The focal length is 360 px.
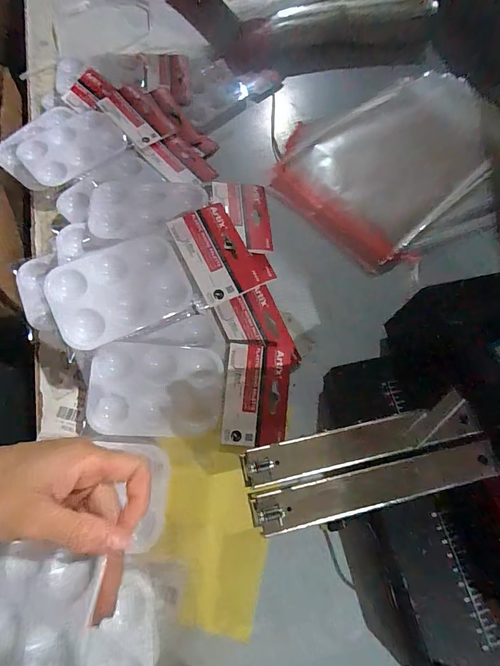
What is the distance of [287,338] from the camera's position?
396 mm

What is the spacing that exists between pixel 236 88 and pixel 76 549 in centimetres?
61.5

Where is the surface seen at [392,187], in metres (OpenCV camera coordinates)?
(0.199, -0.205, 0.502)

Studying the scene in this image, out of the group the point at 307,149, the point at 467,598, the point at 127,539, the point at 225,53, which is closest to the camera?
the point at 127,539

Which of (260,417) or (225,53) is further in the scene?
(225,53)

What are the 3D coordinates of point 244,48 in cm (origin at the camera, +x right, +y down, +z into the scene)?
(-0.9, -46.9, 57.6)

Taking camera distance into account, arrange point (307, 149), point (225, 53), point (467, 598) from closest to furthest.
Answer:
1. point (467, 598)
2. point (307, 149)
3. point (225, 53)

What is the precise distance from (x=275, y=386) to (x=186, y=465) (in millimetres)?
116

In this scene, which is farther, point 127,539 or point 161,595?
point 161,595

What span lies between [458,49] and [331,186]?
33.7 centimetres

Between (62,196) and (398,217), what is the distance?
42.9cm

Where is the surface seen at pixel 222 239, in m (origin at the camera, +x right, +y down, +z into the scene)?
(-0.029, -0.098, 0.373)

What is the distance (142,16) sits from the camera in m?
0.609

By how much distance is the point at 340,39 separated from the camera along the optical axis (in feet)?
1.870

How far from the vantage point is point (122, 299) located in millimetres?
337

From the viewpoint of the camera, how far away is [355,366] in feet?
1.179

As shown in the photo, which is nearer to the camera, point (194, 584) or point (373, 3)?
point (194, 584)

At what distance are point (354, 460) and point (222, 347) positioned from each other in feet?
0.544

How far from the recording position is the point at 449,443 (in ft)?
0.914

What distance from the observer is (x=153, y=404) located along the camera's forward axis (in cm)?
34.6

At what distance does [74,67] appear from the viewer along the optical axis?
0.509 metres

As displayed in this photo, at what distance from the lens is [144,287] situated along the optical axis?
344 mm

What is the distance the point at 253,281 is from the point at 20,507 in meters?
0.259
